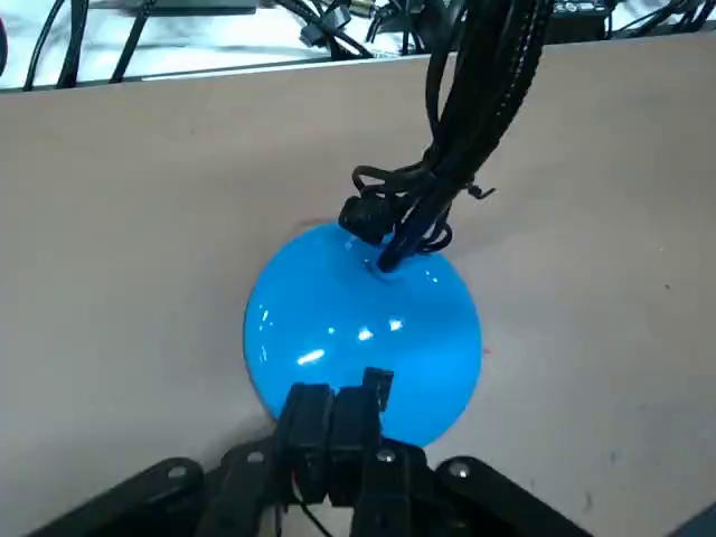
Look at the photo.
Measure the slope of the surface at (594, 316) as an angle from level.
0°
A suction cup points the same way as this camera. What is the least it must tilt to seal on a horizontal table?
26°
